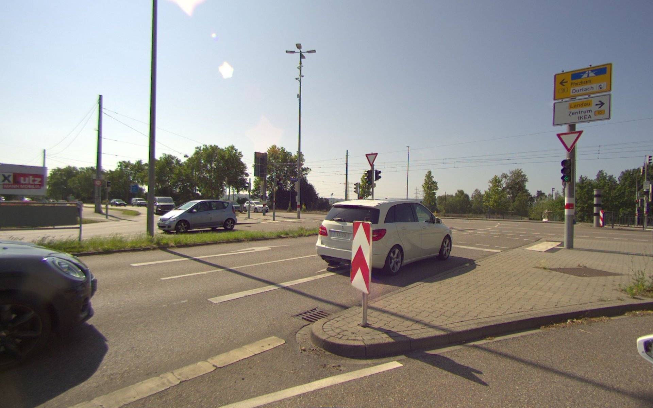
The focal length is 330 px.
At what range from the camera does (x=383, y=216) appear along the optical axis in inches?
264

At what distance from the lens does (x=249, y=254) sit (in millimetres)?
8814

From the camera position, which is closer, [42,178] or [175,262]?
[175,262]

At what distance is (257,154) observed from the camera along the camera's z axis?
112 ft

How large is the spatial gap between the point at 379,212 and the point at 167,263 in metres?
4.77

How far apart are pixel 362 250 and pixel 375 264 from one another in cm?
264

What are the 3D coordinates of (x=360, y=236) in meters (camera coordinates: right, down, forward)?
(0.37, 0.34, 4.00)

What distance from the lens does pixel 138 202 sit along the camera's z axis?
7224cm

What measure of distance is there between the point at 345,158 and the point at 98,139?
143 ft

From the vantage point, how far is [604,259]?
8.90 metres

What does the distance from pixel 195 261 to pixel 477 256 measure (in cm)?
726

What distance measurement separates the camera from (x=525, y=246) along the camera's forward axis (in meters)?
11.5

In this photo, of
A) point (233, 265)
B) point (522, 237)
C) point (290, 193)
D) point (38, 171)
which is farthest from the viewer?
point (290, 193)

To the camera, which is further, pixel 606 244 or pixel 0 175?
pixel 0 175

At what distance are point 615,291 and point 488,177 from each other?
5449cm

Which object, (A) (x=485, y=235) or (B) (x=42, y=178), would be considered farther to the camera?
(B) (x=42, y=178)

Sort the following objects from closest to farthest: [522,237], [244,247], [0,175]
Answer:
[244,247] → [522,237] → [0,175]

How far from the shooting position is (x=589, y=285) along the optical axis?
586cm

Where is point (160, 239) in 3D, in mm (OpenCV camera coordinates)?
(-5198, 986, 10303)

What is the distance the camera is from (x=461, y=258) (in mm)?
8801

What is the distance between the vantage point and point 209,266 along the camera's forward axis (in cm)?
732

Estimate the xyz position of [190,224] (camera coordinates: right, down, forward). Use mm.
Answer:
(-6762, 859, 16411)

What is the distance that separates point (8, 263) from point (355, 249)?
338cm
